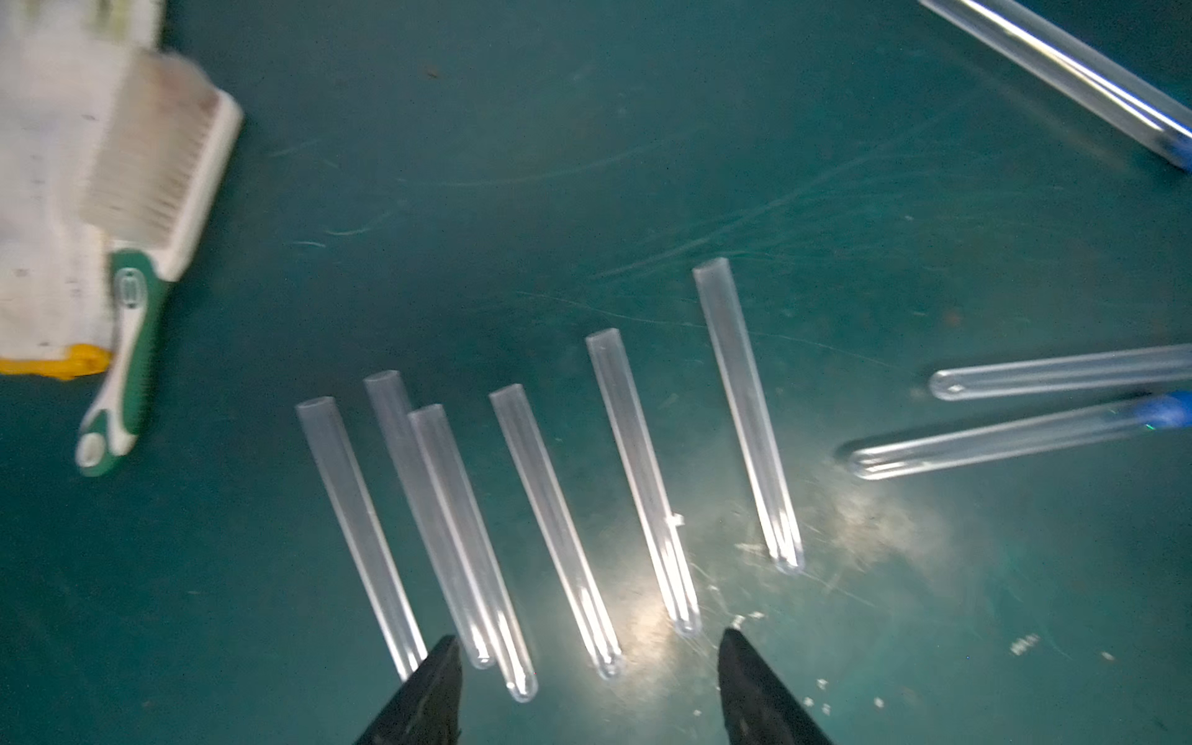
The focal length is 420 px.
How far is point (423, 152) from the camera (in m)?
0.21
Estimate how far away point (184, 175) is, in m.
0.20
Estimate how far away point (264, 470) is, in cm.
22.1
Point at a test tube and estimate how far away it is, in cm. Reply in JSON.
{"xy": [660, 521], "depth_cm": 21.5}
